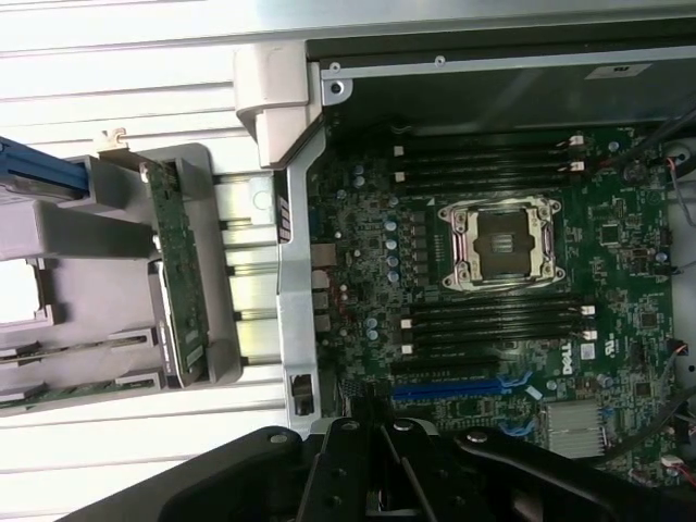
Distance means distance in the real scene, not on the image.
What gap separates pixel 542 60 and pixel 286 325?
0.184 metres

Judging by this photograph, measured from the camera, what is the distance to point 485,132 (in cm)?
34.5

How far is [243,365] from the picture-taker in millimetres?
370

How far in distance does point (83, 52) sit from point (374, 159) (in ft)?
0.881

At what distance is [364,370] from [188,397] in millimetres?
156

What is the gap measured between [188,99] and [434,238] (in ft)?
0.790

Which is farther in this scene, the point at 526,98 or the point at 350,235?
the point at 350,235

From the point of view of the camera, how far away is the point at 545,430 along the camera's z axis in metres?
0.356

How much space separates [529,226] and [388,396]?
18.0 cm

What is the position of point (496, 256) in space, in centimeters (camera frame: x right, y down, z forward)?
(12.2, -0.9, 35.0)

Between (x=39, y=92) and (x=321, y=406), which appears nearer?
(x=321, y=406)

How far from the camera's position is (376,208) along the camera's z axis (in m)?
0.350

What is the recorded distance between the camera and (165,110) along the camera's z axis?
36.6 cm

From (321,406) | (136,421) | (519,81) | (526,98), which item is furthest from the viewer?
(136,421)

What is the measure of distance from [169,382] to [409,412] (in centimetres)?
18.9

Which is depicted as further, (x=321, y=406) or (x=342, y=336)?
(x=342, y=336)

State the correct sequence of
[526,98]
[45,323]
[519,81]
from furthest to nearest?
[45,323] → [526,98] → [519,81]

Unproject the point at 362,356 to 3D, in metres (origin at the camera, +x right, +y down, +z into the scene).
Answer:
(0.013, 0.074, 0.354)

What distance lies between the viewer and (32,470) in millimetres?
372

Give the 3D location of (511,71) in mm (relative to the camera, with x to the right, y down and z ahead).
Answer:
(85, -101, 219)

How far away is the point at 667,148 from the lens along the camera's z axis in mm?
353

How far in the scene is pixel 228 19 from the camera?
0.364 m

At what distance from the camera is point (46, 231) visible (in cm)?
22.6
